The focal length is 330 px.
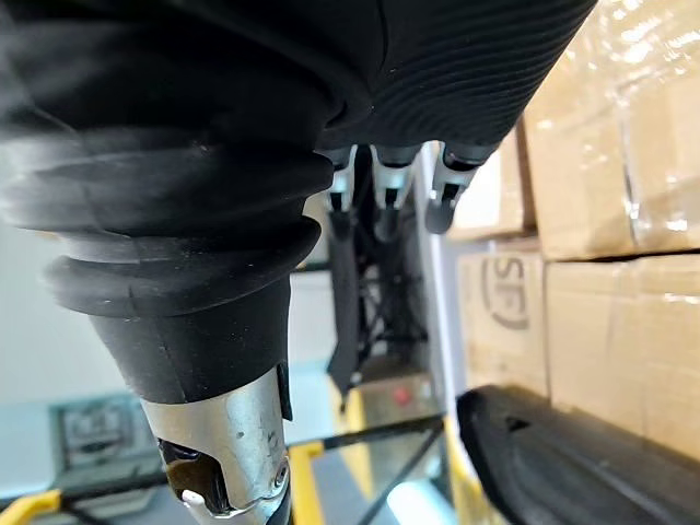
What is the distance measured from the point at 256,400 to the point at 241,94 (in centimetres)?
6.8

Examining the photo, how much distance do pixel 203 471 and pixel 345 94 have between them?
9.2 cm

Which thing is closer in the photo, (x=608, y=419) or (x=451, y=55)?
(x=451, y=55)

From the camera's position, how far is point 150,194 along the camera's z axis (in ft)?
0.17

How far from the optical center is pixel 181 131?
4.9cm

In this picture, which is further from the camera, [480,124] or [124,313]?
[480,124]

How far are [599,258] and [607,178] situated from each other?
0.06 meters

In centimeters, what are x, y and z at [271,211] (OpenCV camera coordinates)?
(-1.3, -1.2, 6.4)

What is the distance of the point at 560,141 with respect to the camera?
251mm

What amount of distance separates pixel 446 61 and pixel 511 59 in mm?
14

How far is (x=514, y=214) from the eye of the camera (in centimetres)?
31.9

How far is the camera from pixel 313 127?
62 millimetres

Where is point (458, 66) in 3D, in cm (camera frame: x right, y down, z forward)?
(2.4, -4.3, 6.7)

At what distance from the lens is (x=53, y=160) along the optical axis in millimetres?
50

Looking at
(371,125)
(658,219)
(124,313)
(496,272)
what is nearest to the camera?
(124,313)

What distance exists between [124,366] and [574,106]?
1.001 feet

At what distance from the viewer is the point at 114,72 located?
42 millimetres

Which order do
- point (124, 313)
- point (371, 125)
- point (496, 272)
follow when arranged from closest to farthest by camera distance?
1. point (124, 313)
2. point (371, 125)
3. point (496, 272)

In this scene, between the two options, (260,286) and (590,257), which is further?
(590,257)

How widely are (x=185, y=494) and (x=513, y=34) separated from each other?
0.12 meters

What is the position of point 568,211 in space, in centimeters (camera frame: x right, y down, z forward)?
(17.4, -5.0, 25.4)

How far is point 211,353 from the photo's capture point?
0.234 ft

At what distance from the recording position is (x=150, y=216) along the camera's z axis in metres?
0.05
